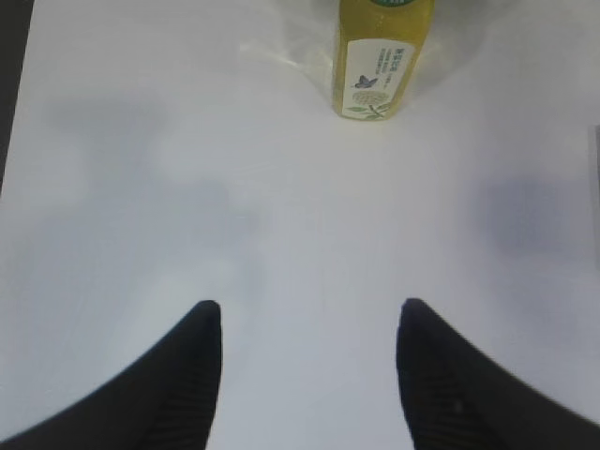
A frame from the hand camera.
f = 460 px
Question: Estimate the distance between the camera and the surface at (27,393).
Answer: Depth: 37.6 centimetres.

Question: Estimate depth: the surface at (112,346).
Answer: I'd estimate 38.2 centimetres.

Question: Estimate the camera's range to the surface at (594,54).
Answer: 42.2 centimetres, roughly.

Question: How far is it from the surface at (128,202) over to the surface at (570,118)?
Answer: Estimated: 39.5 centimetres.

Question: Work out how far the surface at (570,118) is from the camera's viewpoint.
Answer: It's 40.9 centimetres away.

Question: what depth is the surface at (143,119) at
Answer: Maybe 42.4 centimetres.

